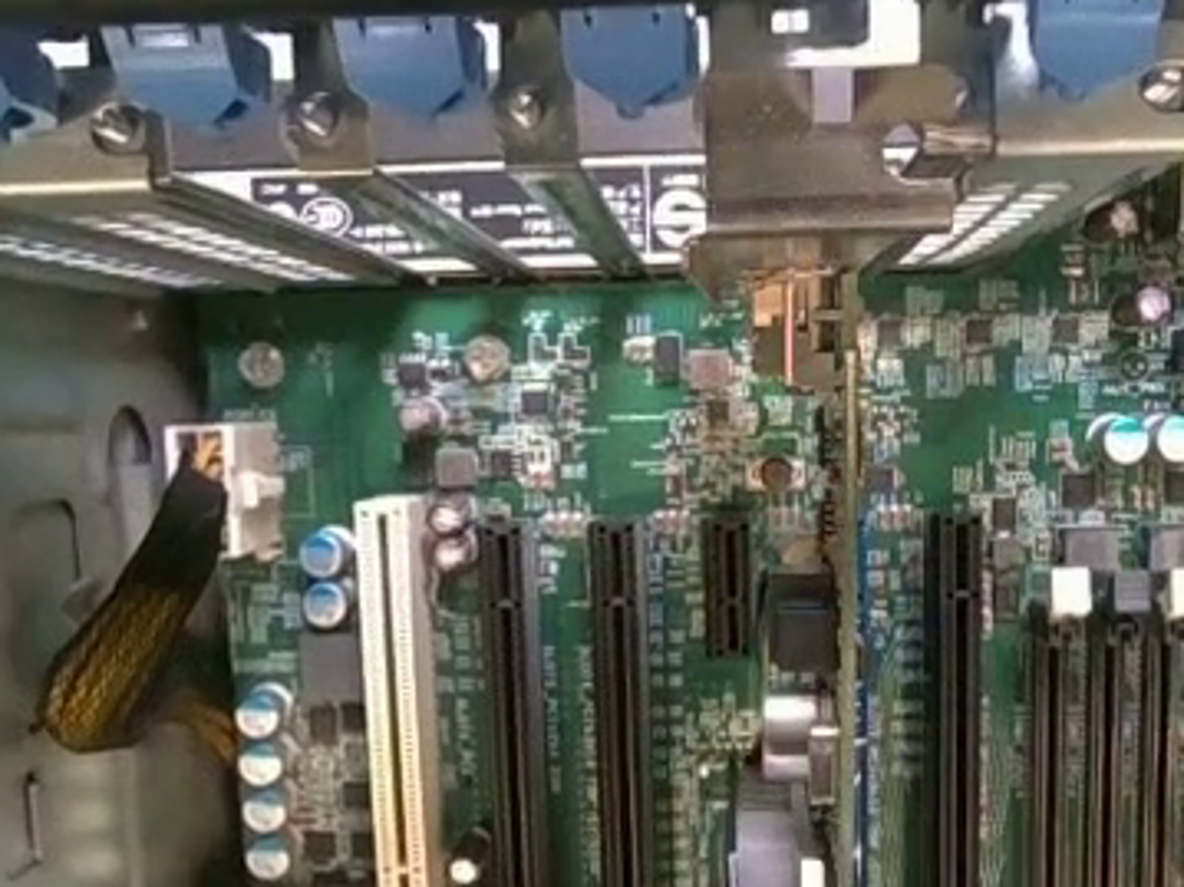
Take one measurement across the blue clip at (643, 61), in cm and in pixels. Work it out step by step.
Actual size ≈ 1.1 cm
Edges: (567, 64), (695, 59)
Size in the image = sqrt((695 - 567)^2 + (64 - 59)^2) = 128 px
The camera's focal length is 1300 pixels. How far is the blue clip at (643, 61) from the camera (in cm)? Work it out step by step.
Depth = focal length * actual size / size in the image = 1300 * 1.1 / 128 = 11.2 cm
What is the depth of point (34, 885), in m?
0.192
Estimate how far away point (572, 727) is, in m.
0.245
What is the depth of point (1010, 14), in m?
0.119
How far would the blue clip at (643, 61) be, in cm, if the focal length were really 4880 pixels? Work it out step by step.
Depth = focal length * actual size / size in the image = 4880 * 1.1 / 128 = 41.9 cm
